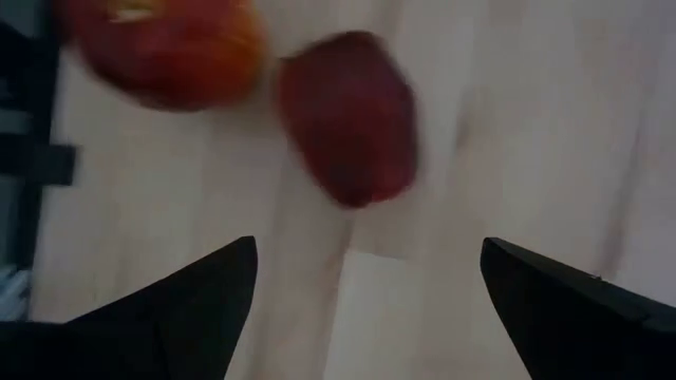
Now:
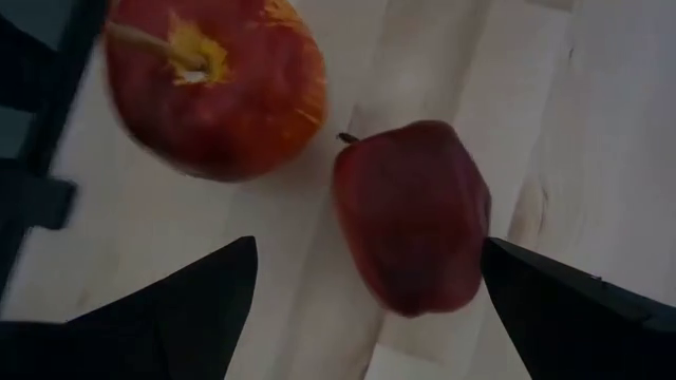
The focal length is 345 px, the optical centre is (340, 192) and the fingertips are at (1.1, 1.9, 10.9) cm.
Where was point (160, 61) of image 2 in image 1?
[102, 4]
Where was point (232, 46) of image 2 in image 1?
out of view
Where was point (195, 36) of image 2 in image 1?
out of view
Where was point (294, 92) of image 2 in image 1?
[218, 17]
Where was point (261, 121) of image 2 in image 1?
[195, 46]
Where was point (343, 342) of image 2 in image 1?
[318, 252]
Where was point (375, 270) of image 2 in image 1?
[319, 169]
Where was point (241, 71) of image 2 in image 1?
[169, 3]
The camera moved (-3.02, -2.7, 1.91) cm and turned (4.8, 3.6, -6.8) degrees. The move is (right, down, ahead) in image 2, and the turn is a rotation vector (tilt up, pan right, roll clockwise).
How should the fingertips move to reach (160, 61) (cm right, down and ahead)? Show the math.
Match in image 1: (102, 4)
Lens distortion: small
With the camera's turn undone = (102, 4) rotated by (-4.8, -3.6, 6.8) degrees = (103, 5)
Shift in x = 103 − 160 = -57 px
Pixels from centre = 103 − 340 = -237 px
Depth = (focal length × move right − pixels from centre × move ahead) / shift = (345 × (-3.02) − (-237) × 1.91) / (-57) = (-1041.9 − (-452.67)) / (-57) = -589.23 / (-57) = 10.3 cm
Right of the camera ≈ -5.5 cm
Down from the camera ≈ -4.0 cm
Offset = (right, down, depth) − fingertips = (-5.5, -4.0, 10.3) − (1.1, 1.9, 10.9) = (-6.6, -5.9, -0.6) cm
Between the fingers? no
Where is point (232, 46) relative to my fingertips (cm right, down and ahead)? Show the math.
Match in image 1: out of view, so can't triangulate
Estimated depth ≈ 10.0 cm
Right of the camera = (x − centre x) × depth / focal length = (232 − 340) × 10.0 / 345 = -3.1 cm
Down from the camera = (y − centre y) × depth / focal length = (46 − 192) × 10.0 / 345 = -4.2 cm
Offset = (right, down, depth) − fingertips = (-3.1, -4.2, 10.0) − (1.1, 1.9, 10.9) = (-4.2, -6.1, -0.9) cm
Between the fingers? no
